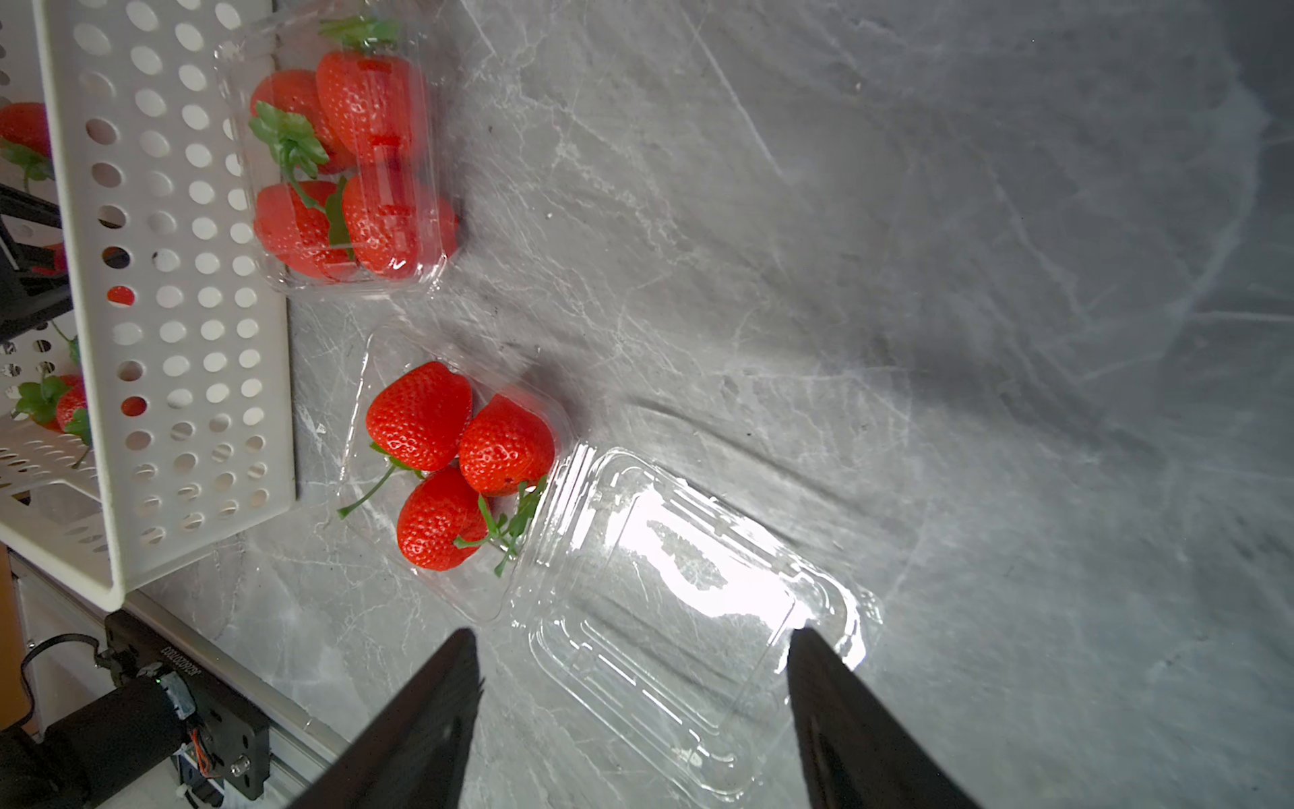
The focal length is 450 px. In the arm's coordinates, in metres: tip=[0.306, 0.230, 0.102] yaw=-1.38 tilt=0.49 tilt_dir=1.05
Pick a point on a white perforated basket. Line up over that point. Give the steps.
White perforated basket: at (186, 476)
Going straight down, the gripper lands at: (721, 500)
Offset right in the picture ≈ -0.256 m
Offset up in the picture ≈ -0.008 m, after correcting for the viewing angle (in raw pixels, the point is above the landing spot)
Picture right, in the arm's axes = (cos(yaw), sin(yaw)) = (cos(-1.38), sin(-1.38)) = (0.190, -0.982)
Picture up, in the arm's axes = (-sin(yaw), cos(yaw)) = (0.982, 0.190)
Move = offset right * picture right + offset up * picture up = -0.256 * (0.190, -0.982) + (-0.008) * (0.982, 0.190) = (-0.056, 0.250) m
New position = tip + move = (0.306, 0.230) + (-0.056, 0.250) = (0.250, 0.480) m
Length of the move = sqrt((-0.056)^2 + 0.250^2) = 0.256 m
Lined up already (within 0.02 m)? 0.256 >= 0.02, so no
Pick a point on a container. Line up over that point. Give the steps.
Container: at (329, 74)
Going straight down, the gripper lands at: (721, 500)
Offset right in the picture ≈ -0.139 m
Offset up in the picture ≈ 0.147 m
Picture right, in the arm's axes = (cos(yaw), sin(yaw)) = (cos(-1.38), sin(-1.38)) = (0.190, -0.982)
Picture up, in the arm's axes = (-sin(yaw), cos(yaw)) = (0.982, 0.190)
Move = offset right * picture right + offset up * picture up = -0.139 * (0.190, -0.982) + 0.147 * (0.982, 0.190) = (0.118, 0.164) m
New position = tip + move = (0.306, 0.230) + (0.118, 0.164) = (0.424, 0.394) m
Length of the move = sqrt(0.118^2 + 0.164^2) = 0.202 m
Lined up already (within 0.02 m)? 0.202 >= 0.02, so no
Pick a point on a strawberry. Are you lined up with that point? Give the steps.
Strawberry: at (505, 447)
Going straight down, the gripper lands at: (721, 500)
Offset right in the picture ≈ -0.077 m
Offset up in the picture ≈ 0.020 m
Picture right, in the arm's axes = (cos(yaw), sin(yaw)) = (cos(-1.38), sin(-1.38)) = (0.190, -0.982)
Picture up, in the arm's axes = (-sin(yaw), cos(yaw)) = (0.982, 0.190)
Move = offset right * picture right + offset up * picture up = -0.077 * (0.190, -0.982) + 0.020 * (0.982, 0.190) = (0.005, 0.079) m
New position = tip + move = (0.306, 0.230) + (0.005, 0.079) = (0.311, 0.309) m
Length of the move = sqrt(0.005^2 + 0.079^2) = 0.079 m
Lined up (within 0.02 m)? 0.079 >= 0.02, so no
